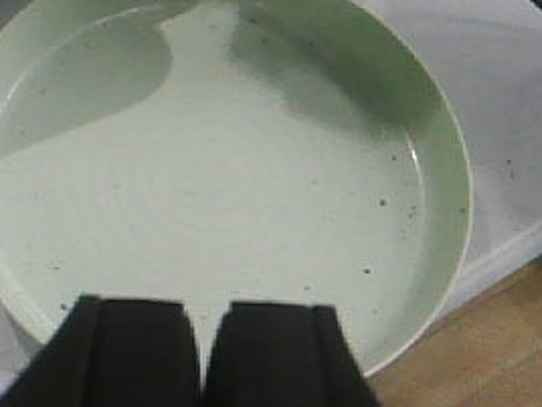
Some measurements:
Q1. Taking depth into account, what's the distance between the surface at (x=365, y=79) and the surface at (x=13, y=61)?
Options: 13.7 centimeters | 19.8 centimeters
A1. 13.7 centimeters

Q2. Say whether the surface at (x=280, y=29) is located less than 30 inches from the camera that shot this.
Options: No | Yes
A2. Yes

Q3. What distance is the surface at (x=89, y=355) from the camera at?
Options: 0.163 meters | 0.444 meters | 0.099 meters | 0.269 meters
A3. 0.099 meters

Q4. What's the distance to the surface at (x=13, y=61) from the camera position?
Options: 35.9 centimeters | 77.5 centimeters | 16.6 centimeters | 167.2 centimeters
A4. 35.9 centimeters

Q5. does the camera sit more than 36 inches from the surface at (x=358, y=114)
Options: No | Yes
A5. No

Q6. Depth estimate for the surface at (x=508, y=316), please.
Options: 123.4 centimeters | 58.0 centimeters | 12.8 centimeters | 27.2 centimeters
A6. 123.4 centimeters

